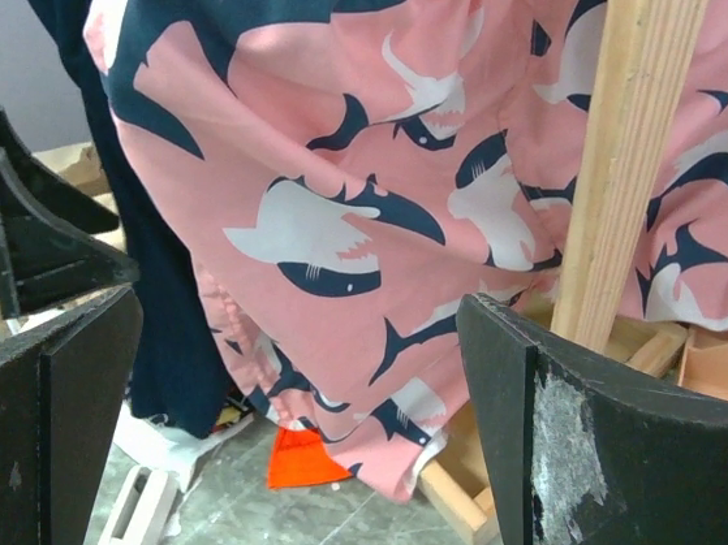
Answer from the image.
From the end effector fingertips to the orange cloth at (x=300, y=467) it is 380 millimeters.
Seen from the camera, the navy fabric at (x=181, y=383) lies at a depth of 472 millimeters.
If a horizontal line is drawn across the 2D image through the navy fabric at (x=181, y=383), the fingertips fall above it.
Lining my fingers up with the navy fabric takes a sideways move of 111 millimeters to the left.
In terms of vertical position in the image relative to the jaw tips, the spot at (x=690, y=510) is further down.
